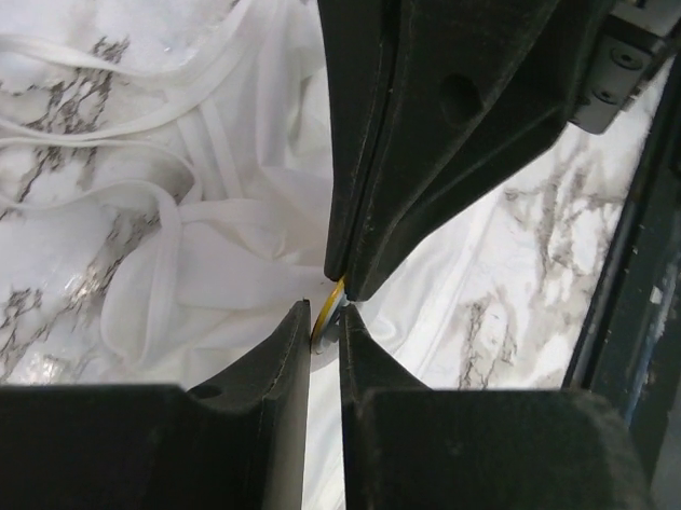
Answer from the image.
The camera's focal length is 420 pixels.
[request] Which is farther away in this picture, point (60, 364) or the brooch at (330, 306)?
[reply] point (60, 364)
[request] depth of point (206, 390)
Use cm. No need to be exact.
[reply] 7 cm
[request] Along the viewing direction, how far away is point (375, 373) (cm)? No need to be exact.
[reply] 9 cm
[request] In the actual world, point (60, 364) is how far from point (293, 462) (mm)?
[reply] 151 mm
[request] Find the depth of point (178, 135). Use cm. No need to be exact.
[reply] 21 cm
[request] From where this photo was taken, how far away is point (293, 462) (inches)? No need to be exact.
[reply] 4 in
